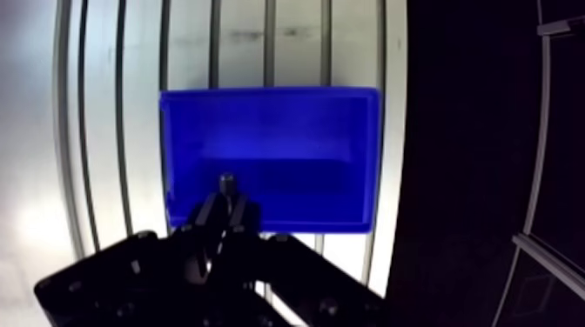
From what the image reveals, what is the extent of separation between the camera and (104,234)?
1.066 ft

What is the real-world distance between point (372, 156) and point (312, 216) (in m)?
0.064

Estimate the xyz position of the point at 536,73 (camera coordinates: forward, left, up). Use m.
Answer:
(1.103, -1.072, 0.429)

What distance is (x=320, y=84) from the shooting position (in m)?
0.284

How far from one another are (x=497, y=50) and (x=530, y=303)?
134.0 centimetres

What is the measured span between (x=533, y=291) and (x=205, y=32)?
191.7 cm

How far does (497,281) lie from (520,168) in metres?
0.568

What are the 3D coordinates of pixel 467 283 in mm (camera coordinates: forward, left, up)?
(1338, -837, -518)

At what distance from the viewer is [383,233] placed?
314 millimetres

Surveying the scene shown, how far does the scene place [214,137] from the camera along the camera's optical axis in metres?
0.295

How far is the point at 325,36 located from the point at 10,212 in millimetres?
429

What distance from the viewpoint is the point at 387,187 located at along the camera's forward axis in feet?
0.998

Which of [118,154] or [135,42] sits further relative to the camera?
[118,154]

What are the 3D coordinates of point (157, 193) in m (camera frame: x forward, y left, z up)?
(0.313, 0.131, -0.021)

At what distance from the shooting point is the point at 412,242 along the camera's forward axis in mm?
1284

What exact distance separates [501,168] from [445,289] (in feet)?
1.968

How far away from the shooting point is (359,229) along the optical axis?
234 millimetres

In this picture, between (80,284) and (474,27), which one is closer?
(80,284)

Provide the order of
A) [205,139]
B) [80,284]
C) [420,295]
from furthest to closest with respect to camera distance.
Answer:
[420,295]
[205,139]
[80,284]

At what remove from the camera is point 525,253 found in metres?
1.300

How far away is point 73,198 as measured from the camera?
31.8 centimetres

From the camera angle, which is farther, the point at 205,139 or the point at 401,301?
the point at 401,301

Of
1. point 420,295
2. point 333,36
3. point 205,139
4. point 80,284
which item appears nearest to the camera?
point 80,284
